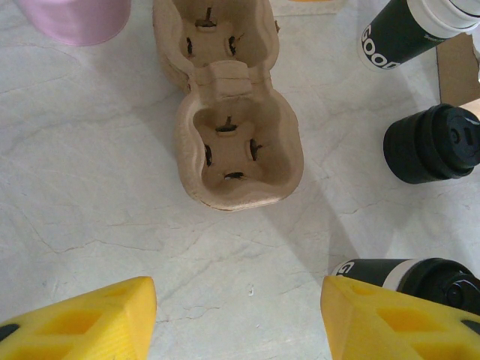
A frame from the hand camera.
Q: Suppose the image is rotated so its left edge becomes the top edge. Would the brown pulp cup carrier be below or above the pink cup?
A: below
Q: Would a gripper starting at the left edge of the image have more or less risk of hitting the pink cup than one at the right edge?
A: more
Q: With y growing downward, would a filter keeping objects whose y is smaller than the y of the pink cup keep the brown pulp cup carrier?
A: no
